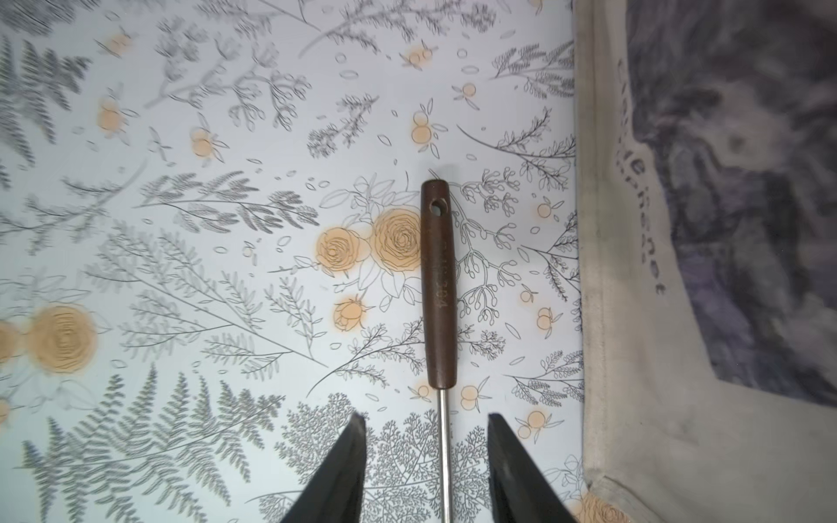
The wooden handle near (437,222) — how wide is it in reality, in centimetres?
Around 2.0 centimetres across.
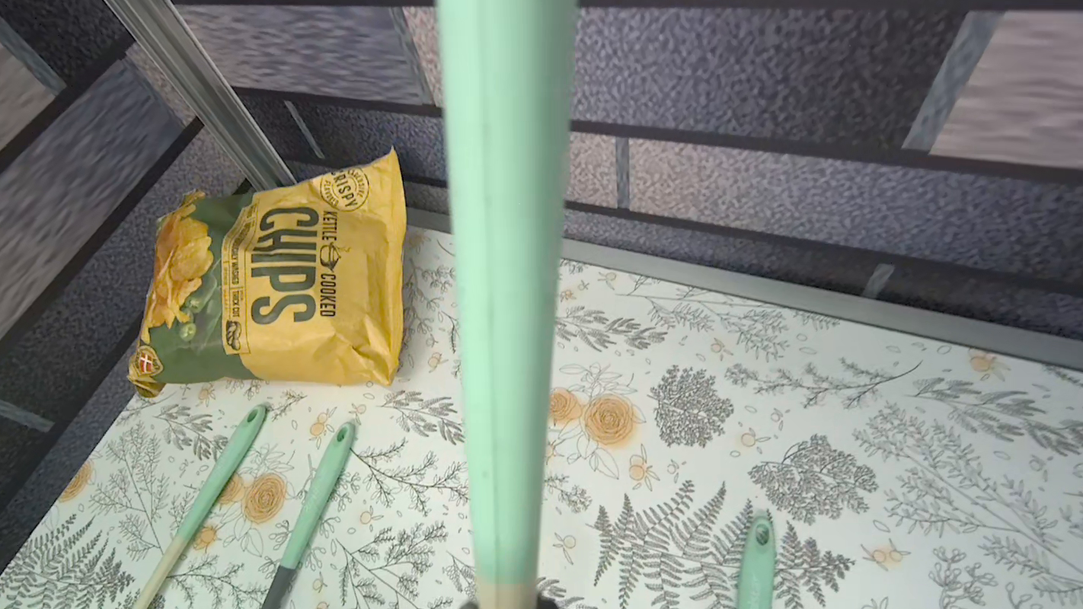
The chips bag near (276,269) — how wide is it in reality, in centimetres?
Around 21.0 centimetres across.
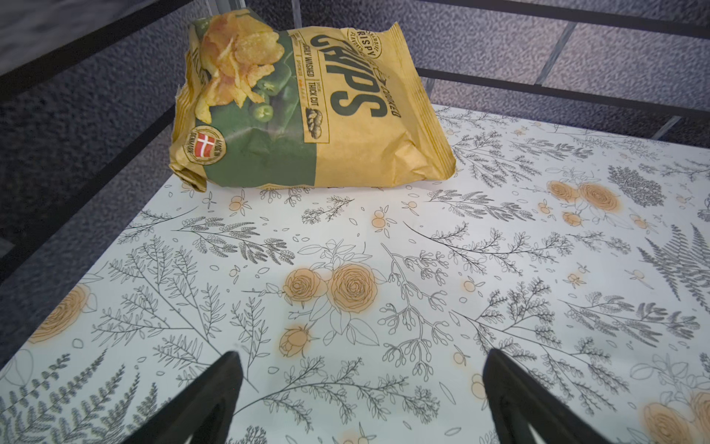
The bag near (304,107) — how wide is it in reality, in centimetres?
Around 16.0 centimetres across.
